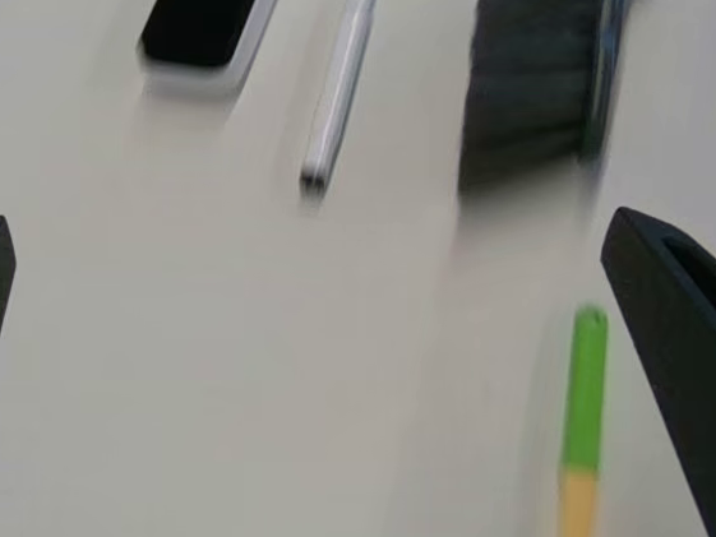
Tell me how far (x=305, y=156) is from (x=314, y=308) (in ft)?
0.288

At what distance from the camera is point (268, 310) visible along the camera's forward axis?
1.323 feet

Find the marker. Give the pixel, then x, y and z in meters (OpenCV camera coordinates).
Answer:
(341, 77), at (-0.011, -0.105, 0.457)

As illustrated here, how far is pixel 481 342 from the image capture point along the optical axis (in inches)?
15.15

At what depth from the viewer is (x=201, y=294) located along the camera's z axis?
0.412 m

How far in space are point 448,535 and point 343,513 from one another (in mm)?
45

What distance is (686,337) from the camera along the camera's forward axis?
106 millimetres

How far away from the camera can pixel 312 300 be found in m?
0.403

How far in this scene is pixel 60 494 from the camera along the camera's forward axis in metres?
0.372

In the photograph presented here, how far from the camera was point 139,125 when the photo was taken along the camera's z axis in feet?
1.527

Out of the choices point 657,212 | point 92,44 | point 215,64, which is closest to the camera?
point 657,212

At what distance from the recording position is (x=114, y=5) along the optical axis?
20.15 inches

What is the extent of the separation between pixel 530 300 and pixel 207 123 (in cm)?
20.2

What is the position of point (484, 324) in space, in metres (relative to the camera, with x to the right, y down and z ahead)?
(0.056, 0.026, 0.388)

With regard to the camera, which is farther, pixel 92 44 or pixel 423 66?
pixel 92 44

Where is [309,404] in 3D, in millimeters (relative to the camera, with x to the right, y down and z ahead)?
(-23, 63, 380)

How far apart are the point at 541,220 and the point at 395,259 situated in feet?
0.237

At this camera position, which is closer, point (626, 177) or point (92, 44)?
point (626, 177)
